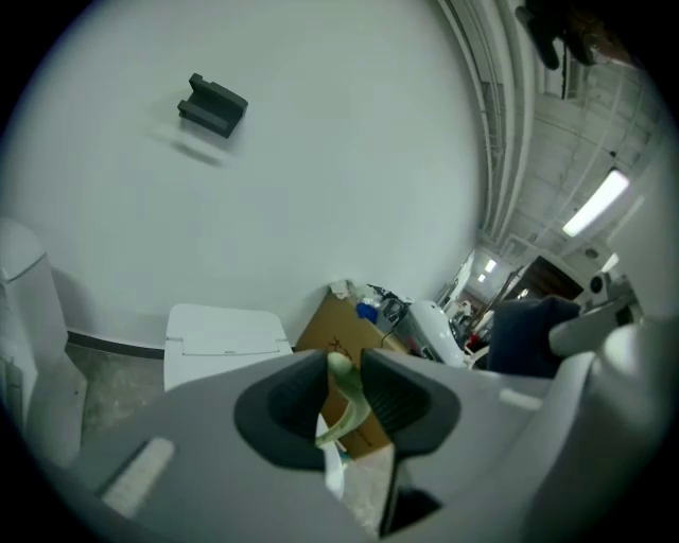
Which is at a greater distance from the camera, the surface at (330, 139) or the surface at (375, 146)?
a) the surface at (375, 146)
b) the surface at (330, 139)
a

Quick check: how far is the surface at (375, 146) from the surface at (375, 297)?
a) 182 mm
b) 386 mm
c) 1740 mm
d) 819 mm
d

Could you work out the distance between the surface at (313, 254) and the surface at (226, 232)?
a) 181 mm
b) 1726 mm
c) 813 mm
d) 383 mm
d

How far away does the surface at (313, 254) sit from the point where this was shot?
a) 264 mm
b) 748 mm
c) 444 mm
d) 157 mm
b

